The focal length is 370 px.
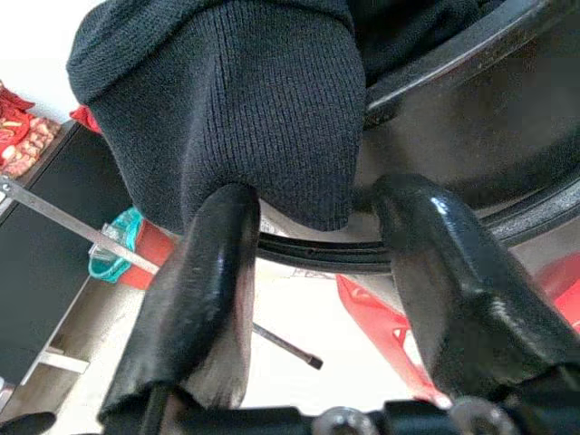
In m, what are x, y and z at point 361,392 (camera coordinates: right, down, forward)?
(0.153, 0.381, 0.777)

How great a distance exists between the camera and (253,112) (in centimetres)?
9.5

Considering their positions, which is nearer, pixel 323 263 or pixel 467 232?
pixel 467 232

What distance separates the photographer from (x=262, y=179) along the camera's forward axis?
0.315ft

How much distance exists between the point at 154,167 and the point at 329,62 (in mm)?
72

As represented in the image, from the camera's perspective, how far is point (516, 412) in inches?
2.44

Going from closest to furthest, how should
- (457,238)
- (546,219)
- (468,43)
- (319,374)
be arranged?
(457,238) → (468,43) → (546,219) → (319,374)

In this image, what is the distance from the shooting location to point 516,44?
0.282 feet

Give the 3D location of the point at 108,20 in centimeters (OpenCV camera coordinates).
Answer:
(-5.2, -5.5, 10.4)

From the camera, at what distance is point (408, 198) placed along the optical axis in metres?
0.08

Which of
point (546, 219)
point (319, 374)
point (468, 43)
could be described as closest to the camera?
point (468, 43)

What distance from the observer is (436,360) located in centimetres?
7.1

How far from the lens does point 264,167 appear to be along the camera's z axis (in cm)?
9.5

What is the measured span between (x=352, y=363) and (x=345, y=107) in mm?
819

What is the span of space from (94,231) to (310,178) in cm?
59.2

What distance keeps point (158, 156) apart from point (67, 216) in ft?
1.82

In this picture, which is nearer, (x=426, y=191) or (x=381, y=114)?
(x=426, y=191)

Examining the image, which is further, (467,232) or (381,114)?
(381,114)

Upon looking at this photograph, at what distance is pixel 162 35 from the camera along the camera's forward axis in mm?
102

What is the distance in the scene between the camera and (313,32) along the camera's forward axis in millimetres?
97

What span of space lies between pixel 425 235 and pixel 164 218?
10.5cm

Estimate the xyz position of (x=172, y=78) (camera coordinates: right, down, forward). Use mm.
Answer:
(-35, -40, 108)

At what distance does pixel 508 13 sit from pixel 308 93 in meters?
0.05
